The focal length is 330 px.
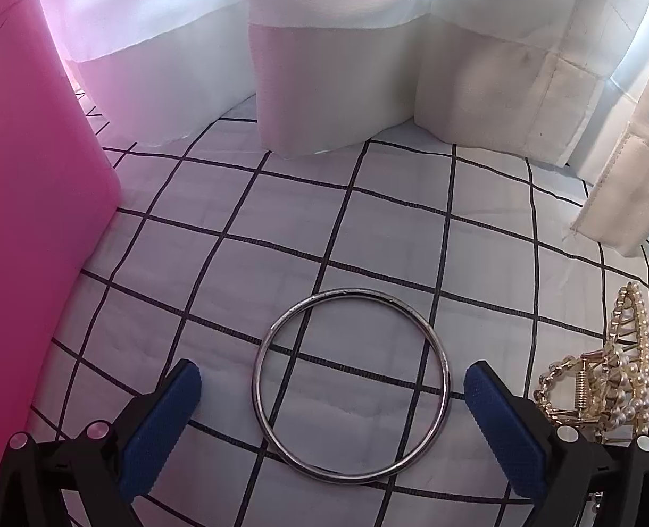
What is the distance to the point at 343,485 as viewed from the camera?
3.72 inches

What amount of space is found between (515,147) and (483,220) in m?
0.057

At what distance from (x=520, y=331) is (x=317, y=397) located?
0.286ft

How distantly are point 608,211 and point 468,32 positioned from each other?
0.363 ft

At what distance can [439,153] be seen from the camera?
16.1cm

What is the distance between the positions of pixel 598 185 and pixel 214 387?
192 millimetres

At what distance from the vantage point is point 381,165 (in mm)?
157

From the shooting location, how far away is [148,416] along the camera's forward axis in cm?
7.3

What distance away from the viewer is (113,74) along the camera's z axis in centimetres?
12.6

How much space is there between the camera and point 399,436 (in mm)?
102

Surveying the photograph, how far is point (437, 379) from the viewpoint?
11.1 centimetres

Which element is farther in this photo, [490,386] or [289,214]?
[289,214]

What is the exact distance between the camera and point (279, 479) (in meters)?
0.096

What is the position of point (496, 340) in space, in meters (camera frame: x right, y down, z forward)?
(0.069, 0.031, 0.116)

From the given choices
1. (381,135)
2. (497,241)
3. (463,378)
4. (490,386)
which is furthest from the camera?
(381,135)

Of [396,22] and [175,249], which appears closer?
[396,22]

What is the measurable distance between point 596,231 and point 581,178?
4.9cm

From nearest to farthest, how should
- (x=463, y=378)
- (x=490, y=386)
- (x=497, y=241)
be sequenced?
(x=490, y=386), (x=463, y=378), (x=497, y=241)

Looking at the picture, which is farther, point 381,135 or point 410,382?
point 381,135

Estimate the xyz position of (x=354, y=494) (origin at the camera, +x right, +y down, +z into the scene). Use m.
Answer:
(0.010, 0.080, 0.093)

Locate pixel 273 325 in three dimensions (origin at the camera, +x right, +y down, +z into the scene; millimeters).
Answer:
(-19, 23, 121)

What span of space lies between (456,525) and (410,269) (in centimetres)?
10.5

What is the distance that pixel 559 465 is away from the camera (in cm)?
5.0
